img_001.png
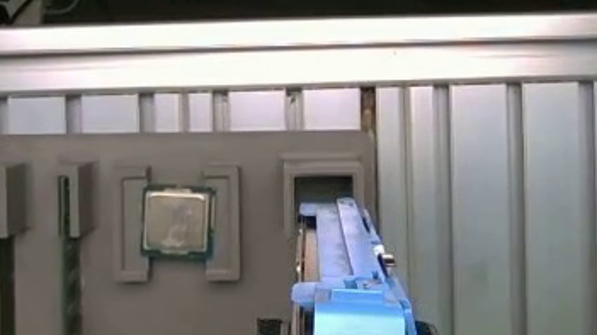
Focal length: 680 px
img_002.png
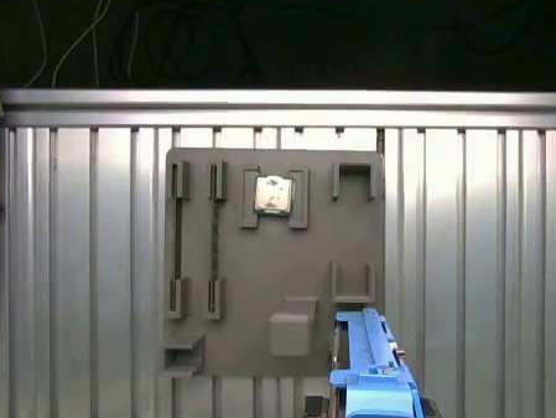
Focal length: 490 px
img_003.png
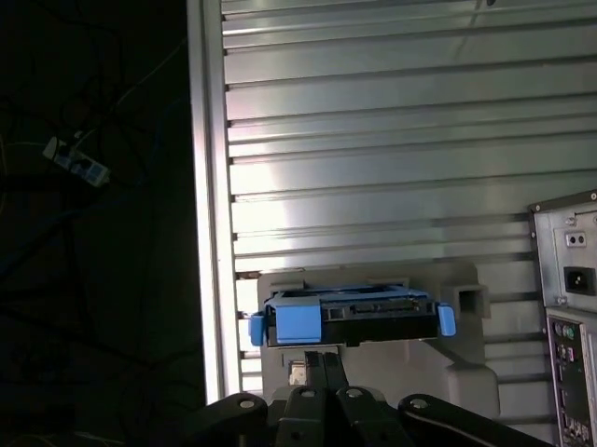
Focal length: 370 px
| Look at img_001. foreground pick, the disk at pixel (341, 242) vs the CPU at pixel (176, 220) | the disk |
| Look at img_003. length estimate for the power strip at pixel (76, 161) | 0.25 m |
